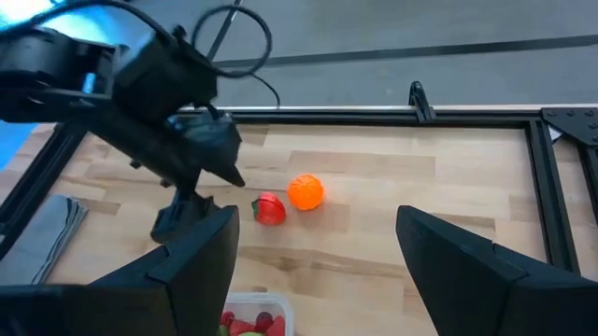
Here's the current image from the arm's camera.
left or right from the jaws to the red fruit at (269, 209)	left
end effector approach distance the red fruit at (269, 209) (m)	0.286
